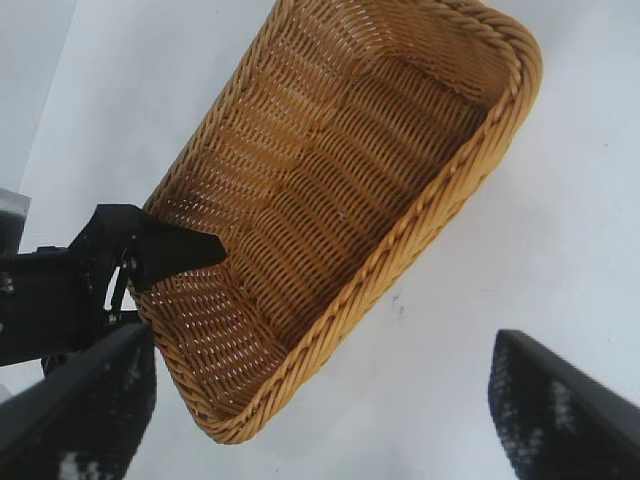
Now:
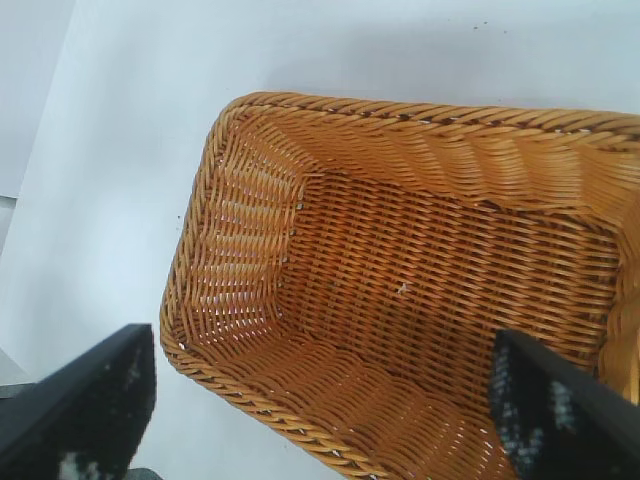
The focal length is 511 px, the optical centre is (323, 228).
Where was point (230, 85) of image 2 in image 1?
hidden
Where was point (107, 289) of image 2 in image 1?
hidden
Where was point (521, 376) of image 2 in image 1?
on the gripper
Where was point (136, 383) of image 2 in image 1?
on the gripper
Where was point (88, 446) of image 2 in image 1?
on the gripper
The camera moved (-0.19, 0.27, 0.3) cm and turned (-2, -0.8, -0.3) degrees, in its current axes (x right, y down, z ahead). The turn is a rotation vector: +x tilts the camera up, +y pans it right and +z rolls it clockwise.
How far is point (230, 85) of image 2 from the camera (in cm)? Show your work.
Match in image 1: hidden, so can't triangulate
Depth by eye ≈ 45.8 cm
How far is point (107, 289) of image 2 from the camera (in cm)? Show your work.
Match in image 1: hidden, so can't triangulate
Depth by eye ≈ 50.2 cm
